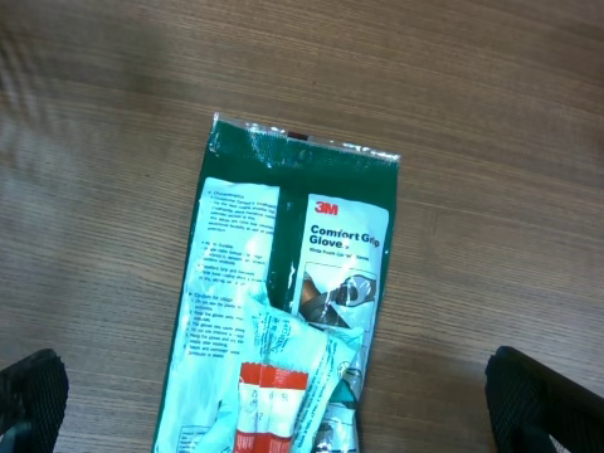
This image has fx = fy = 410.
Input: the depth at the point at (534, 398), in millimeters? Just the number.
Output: 80
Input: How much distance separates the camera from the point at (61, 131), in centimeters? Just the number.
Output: 26.6
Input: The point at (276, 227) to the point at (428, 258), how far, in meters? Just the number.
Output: 0.116
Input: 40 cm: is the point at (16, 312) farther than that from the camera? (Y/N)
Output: N
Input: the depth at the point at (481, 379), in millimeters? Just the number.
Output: 294
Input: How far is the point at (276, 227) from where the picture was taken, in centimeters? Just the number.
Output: 26.9
